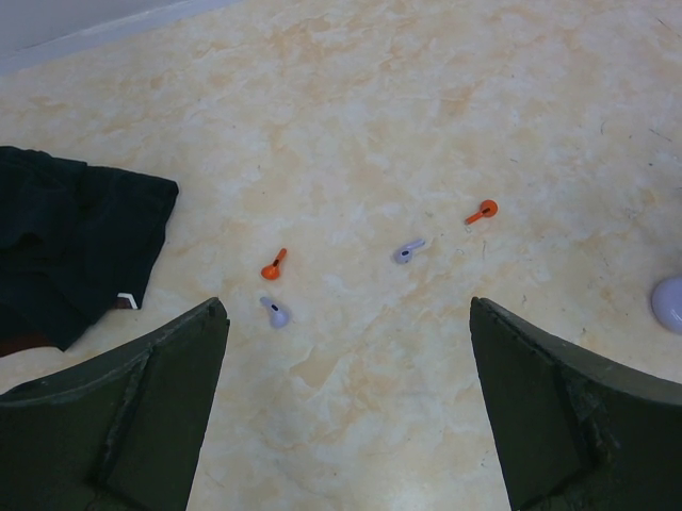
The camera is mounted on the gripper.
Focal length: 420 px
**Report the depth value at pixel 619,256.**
About 37.2 centimetres.

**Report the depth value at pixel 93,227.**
About 36.0 centimetres.

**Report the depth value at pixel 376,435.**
About 32.7 centimetres.

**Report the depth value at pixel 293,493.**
About 31.5 centimetres.

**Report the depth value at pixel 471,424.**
About 32.7 centimetres.

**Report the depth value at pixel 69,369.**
About 8.7 centimetres.

